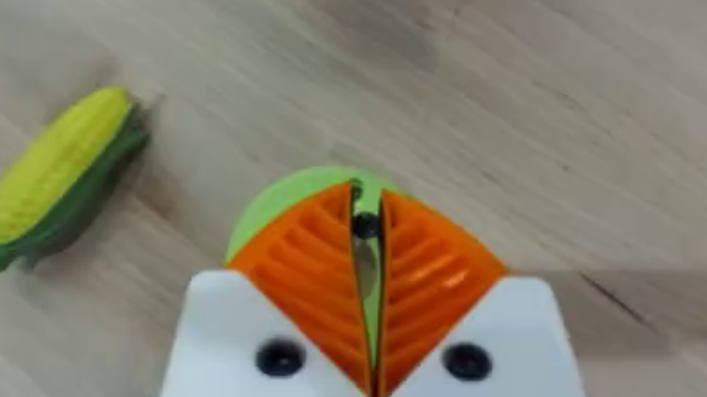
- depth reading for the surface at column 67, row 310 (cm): 29.1
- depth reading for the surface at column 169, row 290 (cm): 28.9
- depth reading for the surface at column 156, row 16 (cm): 31.3
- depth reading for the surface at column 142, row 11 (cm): 31.5
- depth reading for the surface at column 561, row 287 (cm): 27.5
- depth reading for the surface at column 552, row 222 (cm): 28.1
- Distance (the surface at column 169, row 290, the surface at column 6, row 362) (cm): 7.9
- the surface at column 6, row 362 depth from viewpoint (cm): 29.0
